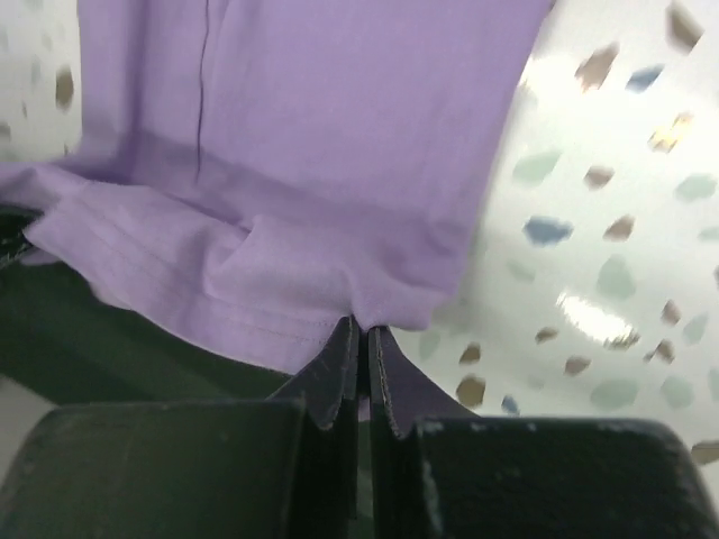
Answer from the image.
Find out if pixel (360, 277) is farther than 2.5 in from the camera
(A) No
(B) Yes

(B) Yes

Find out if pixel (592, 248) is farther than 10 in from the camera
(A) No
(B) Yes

(A) No

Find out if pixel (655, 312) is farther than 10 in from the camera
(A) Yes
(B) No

(B) No

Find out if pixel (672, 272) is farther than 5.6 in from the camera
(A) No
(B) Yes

(B) Yes

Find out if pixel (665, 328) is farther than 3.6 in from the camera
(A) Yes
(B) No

(A) Yes

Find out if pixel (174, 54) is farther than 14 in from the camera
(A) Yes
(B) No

(B) No

